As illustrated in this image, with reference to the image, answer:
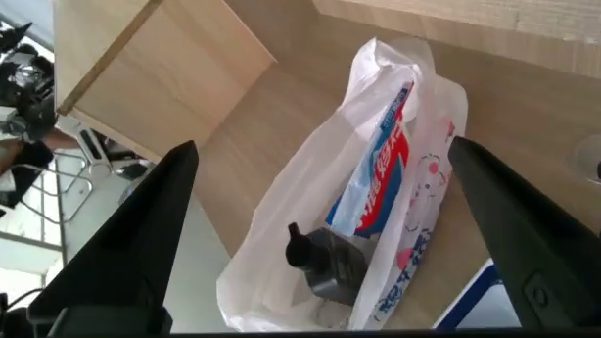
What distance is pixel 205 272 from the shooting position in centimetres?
151.9

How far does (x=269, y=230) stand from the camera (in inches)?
16.59

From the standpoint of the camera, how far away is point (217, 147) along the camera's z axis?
0.676m

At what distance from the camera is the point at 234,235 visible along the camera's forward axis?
1.739ft

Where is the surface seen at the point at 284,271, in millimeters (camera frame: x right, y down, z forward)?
(-21, 131, 408)

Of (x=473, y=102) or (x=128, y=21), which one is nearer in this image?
(x=473, y=102)

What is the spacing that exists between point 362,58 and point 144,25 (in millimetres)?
411

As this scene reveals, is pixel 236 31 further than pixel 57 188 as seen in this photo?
No

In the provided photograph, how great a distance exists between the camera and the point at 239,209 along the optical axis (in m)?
0.553

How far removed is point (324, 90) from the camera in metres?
0.587

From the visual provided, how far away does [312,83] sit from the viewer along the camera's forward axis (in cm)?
61.5

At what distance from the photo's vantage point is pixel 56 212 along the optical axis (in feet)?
8.147

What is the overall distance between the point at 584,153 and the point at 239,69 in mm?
586

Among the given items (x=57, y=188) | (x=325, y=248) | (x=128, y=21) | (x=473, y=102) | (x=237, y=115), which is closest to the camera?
(x=325, y=248)

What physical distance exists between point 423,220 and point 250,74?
1.638ft

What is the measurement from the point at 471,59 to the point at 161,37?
51.7 cm

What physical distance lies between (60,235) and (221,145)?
94.30 inches

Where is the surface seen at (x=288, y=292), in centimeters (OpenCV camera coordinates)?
(-1.5, 15.2, 39.4)

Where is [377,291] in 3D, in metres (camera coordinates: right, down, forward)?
(0.081, 0.129, 0.338)

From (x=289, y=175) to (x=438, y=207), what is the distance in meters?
0.193

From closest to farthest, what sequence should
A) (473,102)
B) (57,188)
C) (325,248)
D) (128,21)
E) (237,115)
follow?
(325,248) → (473,102) → (128,21) → (237,115) → (57,188)

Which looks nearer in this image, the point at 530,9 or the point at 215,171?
the point at 530,9

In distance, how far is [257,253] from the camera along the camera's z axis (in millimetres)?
405
